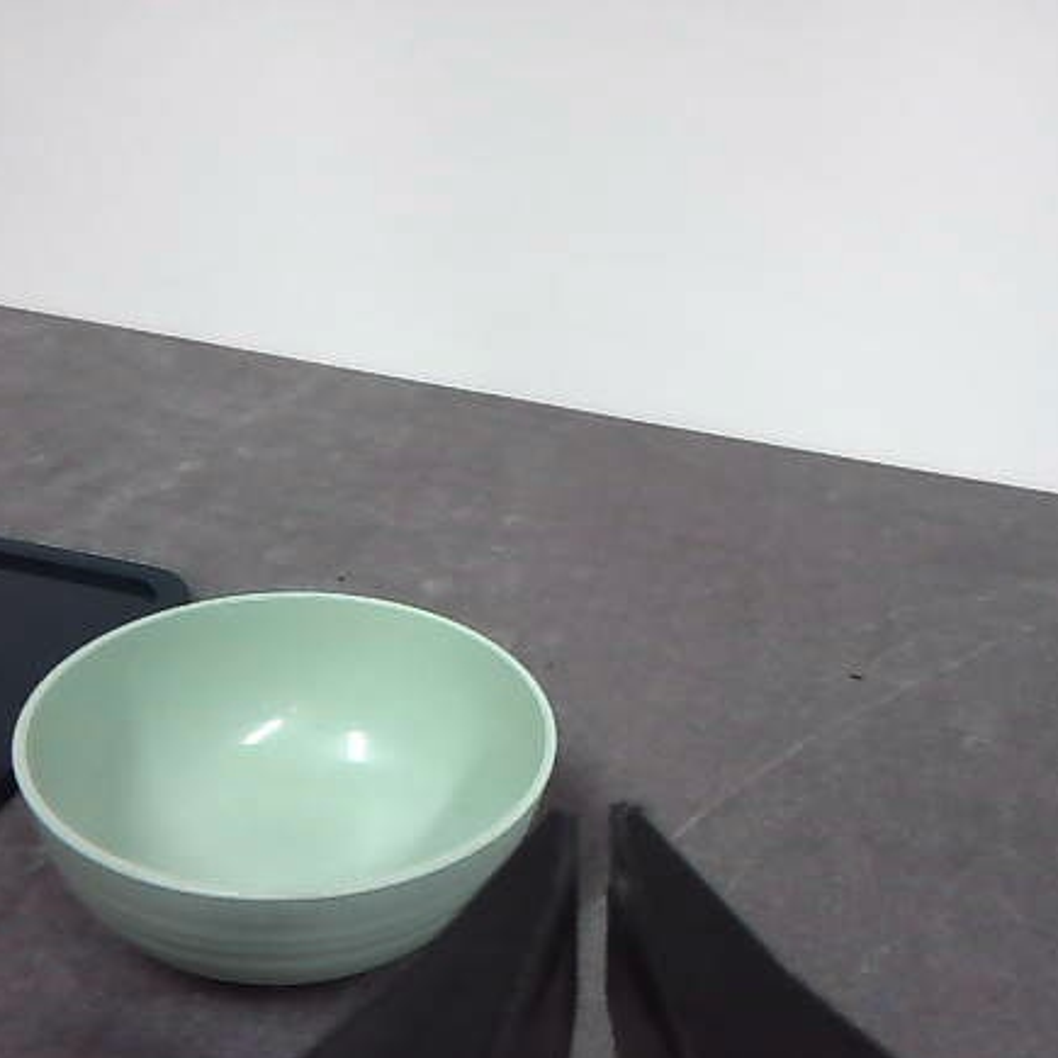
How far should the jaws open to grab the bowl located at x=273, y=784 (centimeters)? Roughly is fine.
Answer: 12 centimeters
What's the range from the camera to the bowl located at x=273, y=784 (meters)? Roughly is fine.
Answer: 0.34 meters
